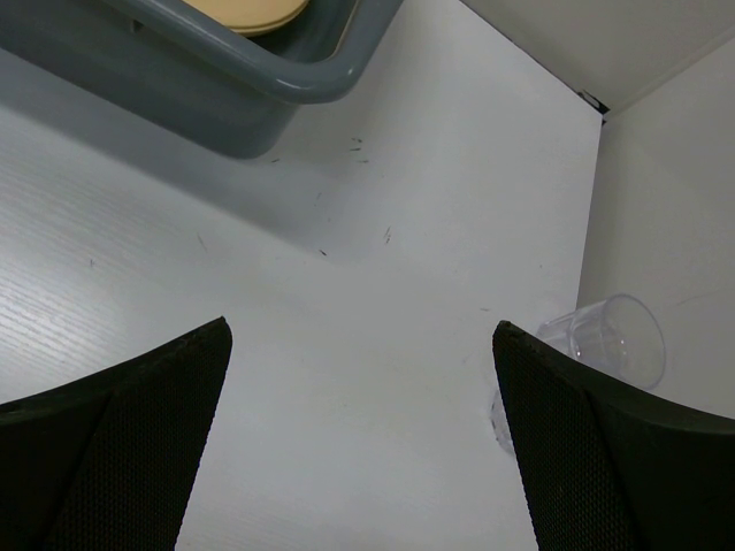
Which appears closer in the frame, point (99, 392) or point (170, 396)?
point (99, 392)

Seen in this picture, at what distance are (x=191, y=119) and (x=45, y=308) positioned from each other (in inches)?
6.30

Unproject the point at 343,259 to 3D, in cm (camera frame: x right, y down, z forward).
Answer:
(-2.0, -1.4, 38.5)

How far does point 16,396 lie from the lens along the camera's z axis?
266 mm

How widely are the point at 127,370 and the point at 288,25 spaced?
1.369 ft

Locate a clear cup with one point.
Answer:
[609, 337]

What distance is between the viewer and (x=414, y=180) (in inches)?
17.55

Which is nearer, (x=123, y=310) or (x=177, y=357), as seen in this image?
(x=177, y=357)

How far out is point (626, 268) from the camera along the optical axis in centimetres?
48.5

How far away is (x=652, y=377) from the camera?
0.386 m

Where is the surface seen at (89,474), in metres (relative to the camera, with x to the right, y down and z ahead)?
(-0.048, 0.034, 0.079)

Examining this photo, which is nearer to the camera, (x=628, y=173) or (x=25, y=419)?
(x=25, y=419)

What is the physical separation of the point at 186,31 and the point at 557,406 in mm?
243

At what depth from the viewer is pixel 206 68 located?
268 mm

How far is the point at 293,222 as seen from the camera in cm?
37.5

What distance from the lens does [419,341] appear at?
39.3 cm

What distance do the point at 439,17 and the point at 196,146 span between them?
36.0 cm

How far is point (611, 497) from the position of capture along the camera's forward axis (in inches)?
2.85
